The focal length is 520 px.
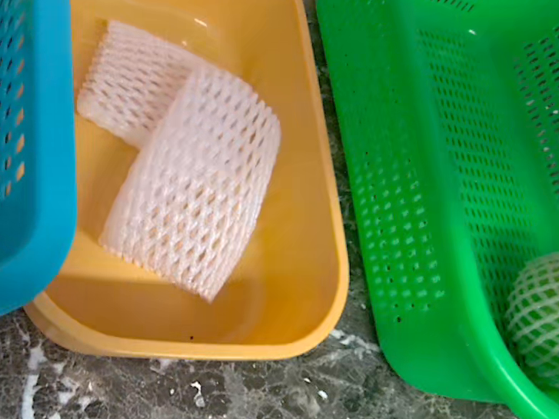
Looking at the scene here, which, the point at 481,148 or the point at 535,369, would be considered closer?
the point at 535,369

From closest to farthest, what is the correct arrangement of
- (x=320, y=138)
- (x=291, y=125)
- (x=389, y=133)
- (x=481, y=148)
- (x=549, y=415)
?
1. (x=549, y=415)
2. (x=320, y=138)
3. (x=291, y=125)
4. (x=389, y=133)
5. (x=481, y=148)

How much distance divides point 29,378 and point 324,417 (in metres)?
0.167

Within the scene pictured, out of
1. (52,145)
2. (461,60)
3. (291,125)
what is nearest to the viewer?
(52,145)

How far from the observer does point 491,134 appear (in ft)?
1.643

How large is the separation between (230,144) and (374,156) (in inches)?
4.72

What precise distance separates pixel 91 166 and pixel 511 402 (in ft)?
0.750

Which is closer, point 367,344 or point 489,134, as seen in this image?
point 367,344

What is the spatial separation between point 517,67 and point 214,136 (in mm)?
374

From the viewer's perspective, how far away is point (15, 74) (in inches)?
7.24

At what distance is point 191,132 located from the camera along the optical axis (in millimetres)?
252

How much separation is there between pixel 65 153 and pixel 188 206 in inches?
3.50

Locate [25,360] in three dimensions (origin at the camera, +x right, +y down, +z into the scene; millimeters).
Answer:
(-120, 67, 221)

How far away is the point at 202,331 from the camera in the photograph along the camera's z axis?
0.275m

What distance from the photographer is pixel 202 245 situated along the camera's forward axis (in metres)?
0.247

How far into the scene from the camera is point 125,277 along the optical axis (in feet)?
0.862

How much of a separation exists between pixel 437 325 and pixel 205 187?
13.7 cm

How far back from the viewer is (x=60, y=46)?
0.176 metres

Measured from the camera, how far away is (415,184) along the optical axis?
311mm

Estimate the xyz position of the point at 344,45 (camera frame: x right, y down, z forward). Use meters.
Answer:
(0.039, -0.105, 0.391)

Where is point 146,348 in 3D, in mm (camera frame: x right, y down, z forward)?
(-52, 50, 191)

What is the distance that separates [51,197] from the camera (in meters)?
0.152

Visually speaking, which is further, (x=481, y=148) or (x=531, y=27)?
(x=531, y=27)
